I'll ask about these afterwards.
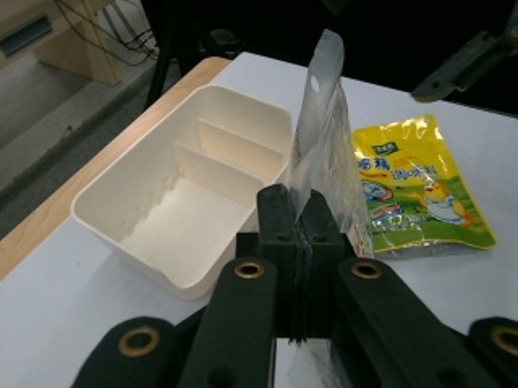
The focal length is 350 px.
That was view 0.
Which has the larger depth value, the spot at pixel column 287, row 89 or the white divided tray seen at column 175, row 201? the spot at pixel column 287, row 89
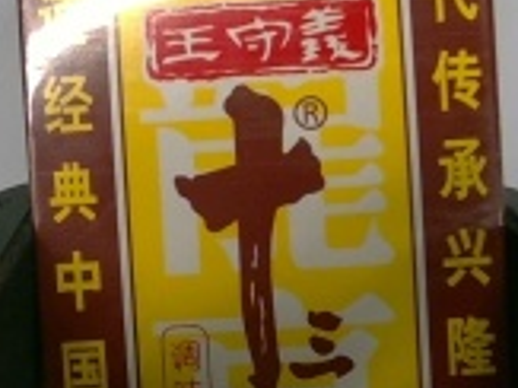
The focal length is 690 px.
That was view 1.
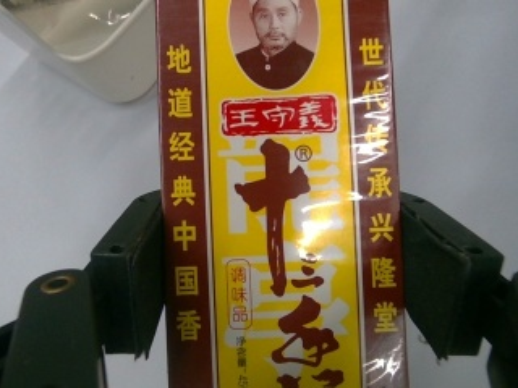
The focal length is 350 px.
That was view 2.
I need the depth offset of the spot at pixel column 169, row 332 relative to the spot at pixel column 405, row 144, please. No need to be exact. approximately -10 cm
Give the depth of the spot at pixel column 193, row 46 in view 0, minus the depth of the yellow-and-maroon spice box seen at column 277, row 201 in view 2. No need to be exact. 144 cm
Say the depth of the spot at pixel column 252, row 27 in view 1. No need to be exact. approximately 8 cm
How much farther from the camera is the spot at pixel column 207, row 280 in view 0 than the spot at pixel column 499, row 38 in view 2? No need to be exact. 16 cm
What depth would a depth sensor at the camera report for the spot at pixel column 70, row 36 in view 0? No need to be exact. approximately 152 cm
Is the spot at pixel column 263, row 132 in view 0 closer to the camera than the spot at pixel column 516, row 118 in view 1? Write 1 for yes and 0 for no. 0
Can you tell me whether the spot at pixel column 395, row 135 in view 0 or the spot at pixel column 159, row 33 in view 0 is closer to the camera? the spot at pixel column 395, row 135 in view 0
